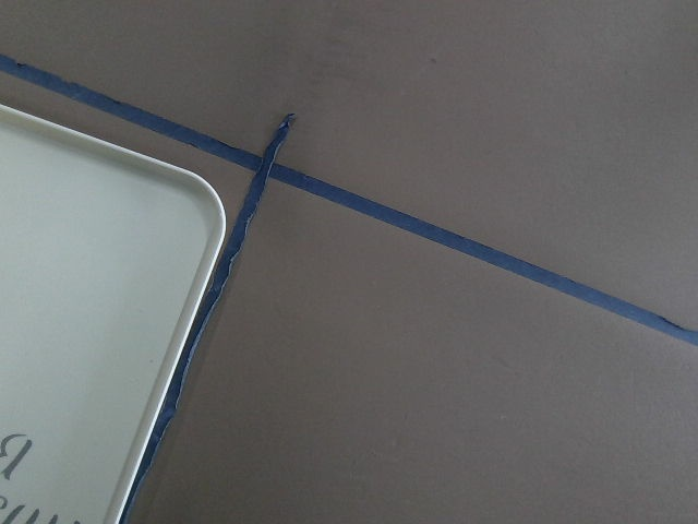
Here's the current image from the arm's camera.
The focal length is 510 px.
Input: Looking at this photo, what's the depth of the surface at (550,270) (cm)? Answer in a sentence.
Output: The depth of the surface at (550,270) is 34.3 cm.
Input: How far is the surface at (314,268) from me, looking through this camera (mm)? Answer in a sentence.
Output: From where the picture was taken, the surface at (314,268) is about 327 mm away.
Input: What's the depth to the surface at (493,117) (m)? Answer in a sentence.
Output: The z-distance from the camera to the surface at (493,117) is 0.345 m.
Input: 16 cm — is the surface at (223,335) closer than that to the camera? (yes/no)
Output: No.
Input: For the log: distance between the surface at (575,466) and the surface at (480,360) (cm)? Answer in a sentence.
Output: In the real scene, the surface at (575,466) and the surface at (480,360) are separated by 9.5 cm, point to point.
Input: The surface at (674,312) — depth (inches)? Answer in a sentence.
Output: The range from the camera to the surface at (674,312) is 13.8 in.
